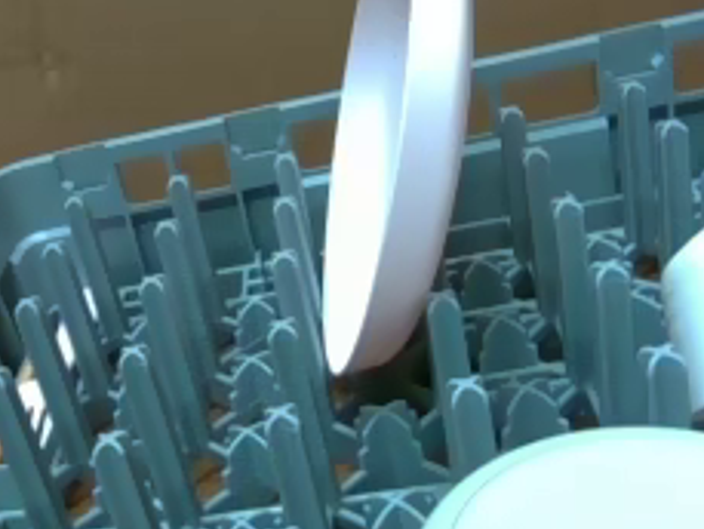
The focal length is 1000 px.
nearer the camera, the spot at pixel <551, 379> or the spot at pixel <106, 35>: The spot at pixel <551, 379>.
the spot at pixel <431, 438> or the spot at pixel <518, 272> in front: The spot at pixel <431, 438>.
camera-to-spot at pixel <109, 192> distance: 0.50 m.
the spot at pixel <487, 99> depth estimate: 0.50 m.
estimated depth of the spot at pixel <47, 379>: 0.44 m.
